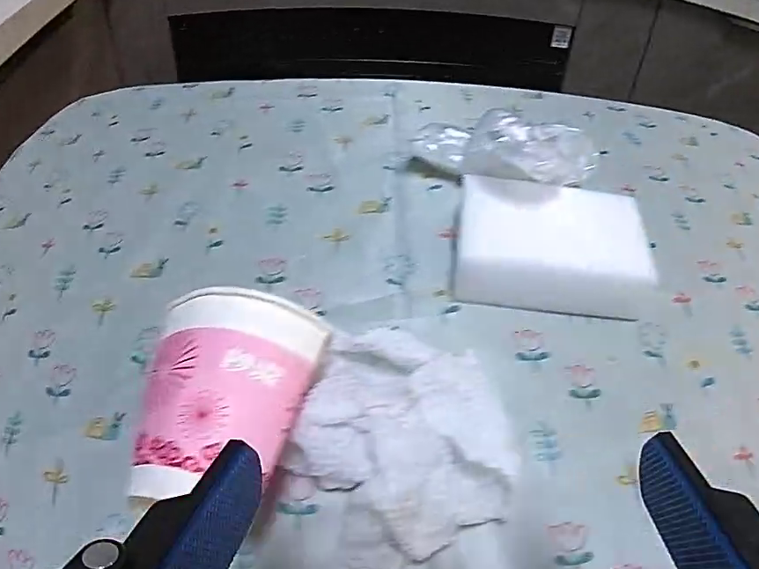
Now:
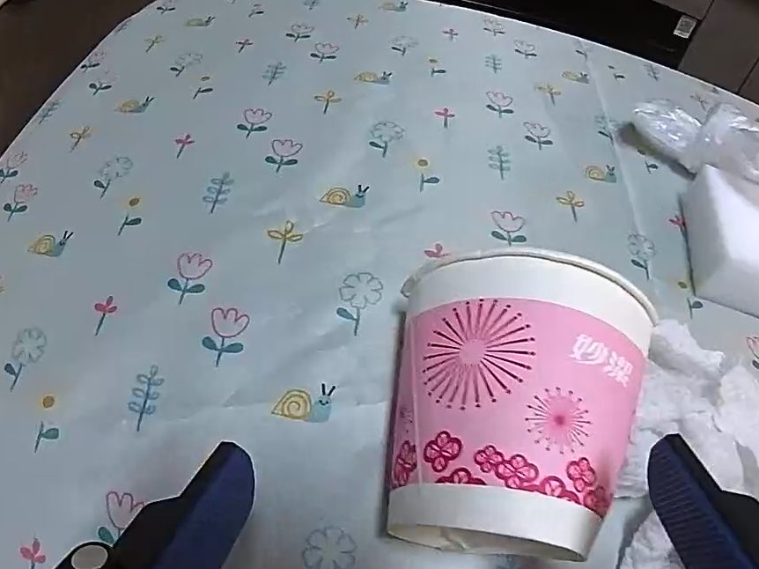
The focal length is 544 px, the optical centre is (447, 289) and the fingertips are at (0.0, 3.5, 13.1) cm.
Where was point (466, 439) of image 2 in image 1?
[148, 433]
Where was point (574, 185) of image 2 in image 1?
[344, 222]
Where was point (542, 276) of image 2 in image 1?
[217, 308]
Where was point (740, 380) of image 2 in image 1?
[445, 374]
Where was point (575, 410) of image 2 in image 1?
[215, 406]
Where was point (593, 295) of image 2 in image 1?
[255, 317]
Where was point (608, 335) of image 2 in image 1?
[261, 346]
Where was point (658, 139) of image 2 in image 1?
[435, 161]
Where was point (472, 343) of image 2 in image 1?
[163, 365]
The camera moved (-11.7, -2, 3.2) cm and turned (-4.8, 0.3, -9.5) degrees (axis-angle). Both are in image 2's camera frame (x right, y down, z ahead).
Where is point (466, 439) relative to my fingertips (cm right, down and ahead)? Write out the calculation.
In image 1: (148, 433)
Lens distortion: too large to triangulate
Estimated depth ≈ 13.7 cm
Right of the camera = (x − centre x) × depth / focal length = (466 − 447) × 13.7 / 544 = 0.5 cm
Down from the camera = (y − centre y) × depth / focal length = (439 − 289) × 13.7 / 544 = 3.8 cm
Offset = (right, down, depth) − fingertips = (0.5, 3.8, 13.7) − (0.0, 3.5, 13.1) = (0.5, 0.3, 0.6) cm
Between the fingers? maybe
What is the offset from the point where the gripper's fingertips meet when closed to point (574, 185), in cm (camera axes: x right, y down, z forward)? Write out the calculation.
In image 1: (344, 222)
Lens distortion: small
Corrected for the turn = (344, 222) rotated by (4.8, -0.3, 9.5) degrees = (356, 159)
Parallax in x = 356 − 574 = -218 px
Pixels from centre = 356 − 447 = -91 px
Depth = (focal length × move right − pixels from centre × move ahead) / parallax = (544 × (-11.7) − (-91) × 3.2) / (-218) = (-6364.8 − (-291.2)) / (-218) = -6073.6 / (-218) = 27.9 cm
Right of the camera ≈ 6.7 cm
Down from the camera ≈ -5.5 cm
Offset = (right, down, depth) − fingertips = (6.7, -5.5, 27.9) − (0.0, 3.5, 13.1) = (6.7, -9.0, 14.8) cm
Between the fingers? no
